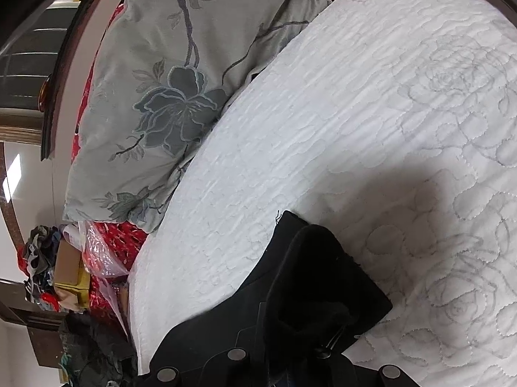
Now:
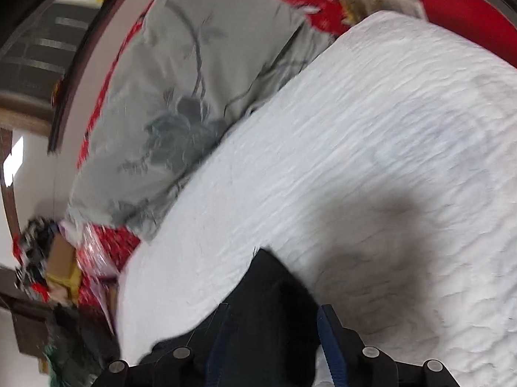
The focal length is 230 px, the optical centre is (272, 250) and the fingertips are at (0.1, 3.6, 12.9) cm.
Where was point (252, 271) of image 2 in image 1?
[278, 240]
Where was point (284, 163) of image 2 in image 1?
[300, 117]
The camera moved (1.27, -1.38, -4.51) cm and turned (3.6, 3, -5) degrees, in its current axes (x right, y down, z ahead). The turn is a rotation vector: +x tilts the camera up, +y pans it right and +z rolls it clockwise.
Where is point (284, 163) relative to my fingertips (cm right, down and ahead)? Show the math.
Same point in image 1: (300, 117)
Lens distortion: too large to triangulate
Estimated depth ≈ 23.2 cm
Right of the camera ≈ 1.3 cm
Down from the camera ≈ -9.3 cm
From the fingertips = (right, down, depth) - fingertips = (1.3, -9.3, 23.2) - (0.1, 3.6, 12.9) = (1.2, -12.9, 10.3) cm
Is that point where the fingertips would close? no
